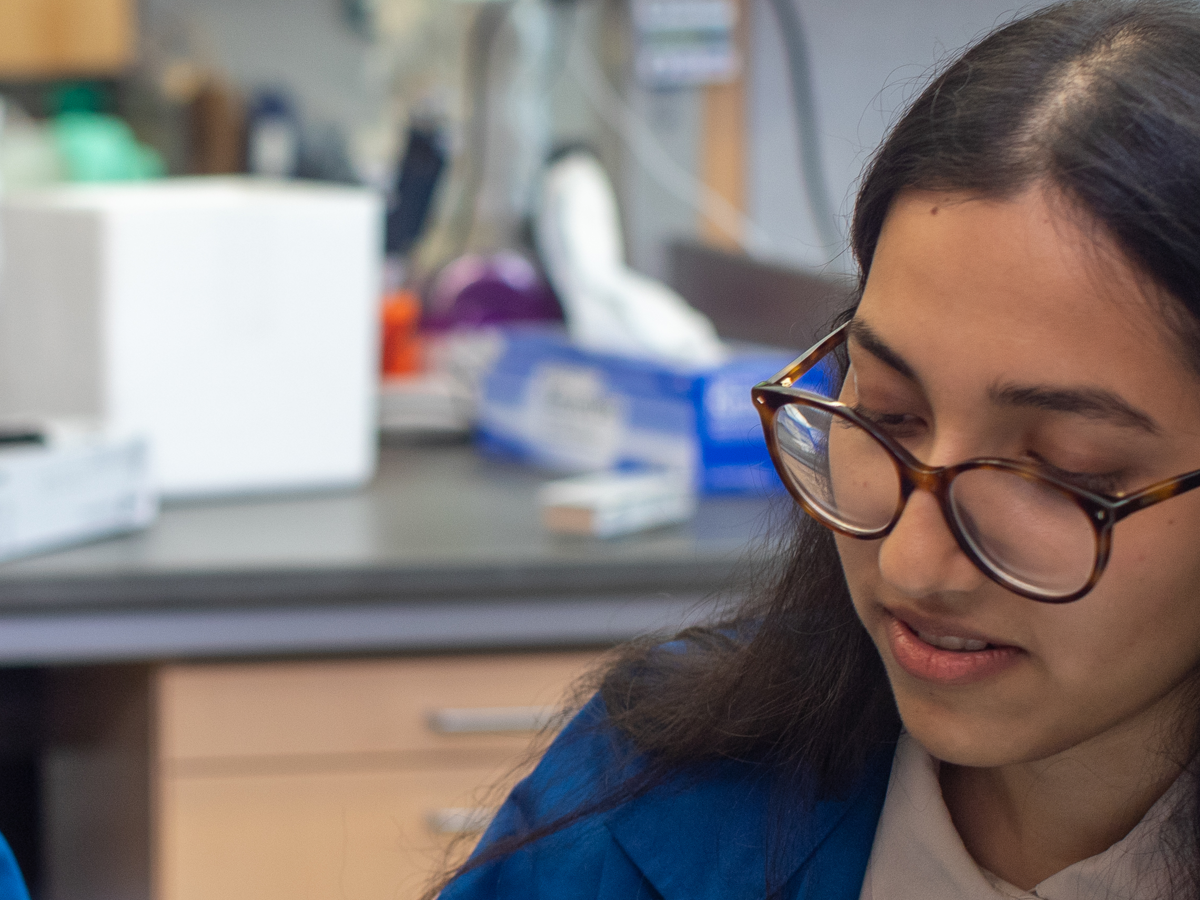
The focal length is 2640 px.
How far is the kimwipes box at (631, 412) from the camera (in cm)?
229.5
